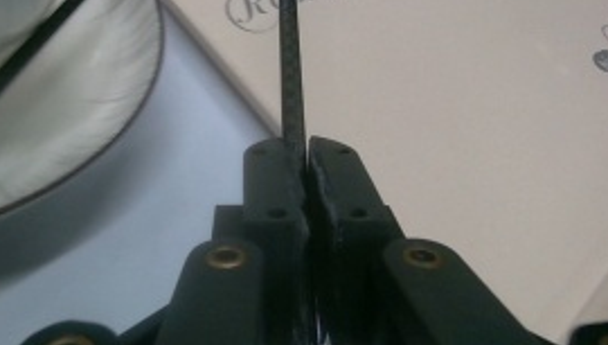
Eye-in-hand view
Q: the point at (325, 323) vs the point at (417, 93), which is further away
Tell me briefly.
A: Looks like the point at (417, 93).
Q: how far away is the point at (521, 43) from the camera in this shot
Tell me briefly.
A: The point at (521, 43) sits about 327 mm away.
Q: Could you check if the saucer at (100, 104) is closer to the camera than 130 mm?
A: no
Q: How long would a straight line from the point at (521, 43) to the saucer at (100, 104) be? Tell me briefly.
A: They're about 269 mm apart.
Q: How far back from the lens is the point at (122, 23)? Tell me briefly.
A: Close to 196 mm.
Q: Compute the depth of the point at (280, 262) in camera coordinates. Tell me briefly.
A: The point at (280, 262) sits about 78 mm away.
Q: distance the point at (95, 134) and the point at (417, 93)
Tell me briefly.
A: About 168 mm.
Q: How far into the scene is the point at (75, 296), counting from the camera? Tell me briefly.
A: I'd estimate 152 mm.
